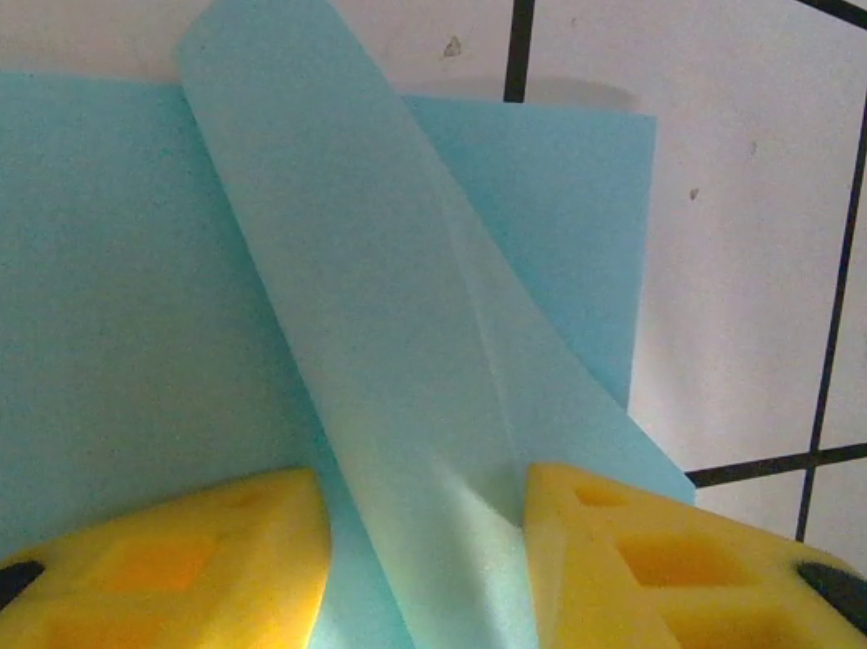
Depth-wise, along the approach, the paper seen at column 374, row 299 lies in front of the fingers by 0.6 cm.
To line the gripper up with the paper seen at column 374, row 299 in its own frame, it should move 0.5 cm left and 2.9 cm up.
